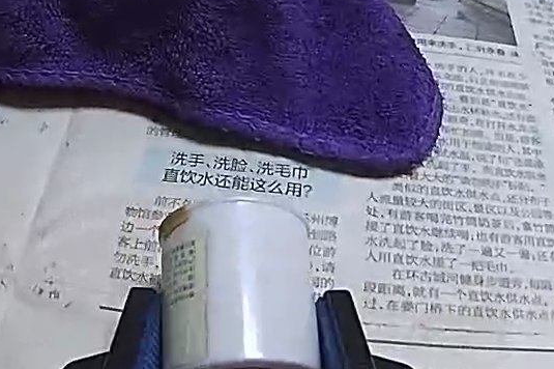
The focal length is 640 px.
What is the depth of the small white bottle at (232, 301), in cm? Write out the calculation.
True span ~ 2.7 cm
Edge pixels: (160, 305), (313, 298)
Apparent span = sqrt((313 - 160)**2 + (305 - 298)**2) = 153 px
Distance = focal length * true span / apparent span = 640 * 2.7 / 153 = 11.3 cm
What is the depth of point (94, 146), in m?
0.158
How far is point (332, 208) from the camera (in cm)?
14.8
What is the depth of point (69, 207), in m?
0.147
